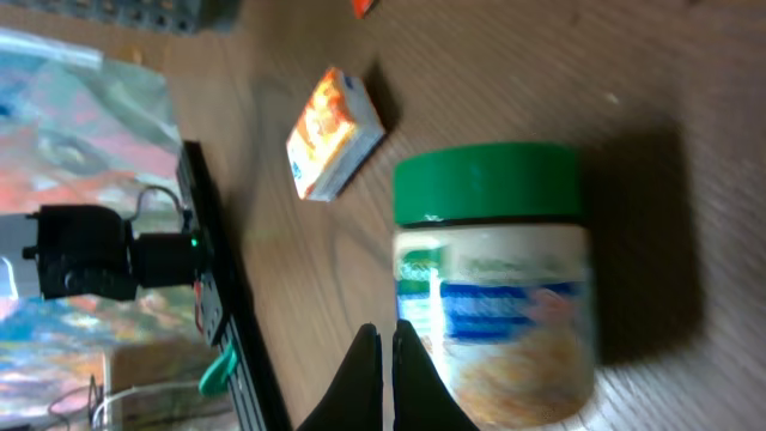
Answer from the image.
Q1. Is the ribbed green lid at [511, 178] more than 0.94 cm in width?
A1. Yes

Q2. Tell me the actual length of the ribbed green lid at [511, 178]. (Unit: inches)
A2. Roughly 2.4 in

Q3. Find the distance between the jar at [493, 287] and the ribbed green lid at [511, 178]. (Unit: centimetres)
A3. Roughly 3.2 cm

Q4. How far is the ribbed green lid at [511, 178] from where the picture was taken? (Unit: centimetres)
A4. Roughly 11.5 cm

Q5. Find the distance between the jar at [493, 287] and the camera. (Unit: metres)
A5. Roughly 0.112 m

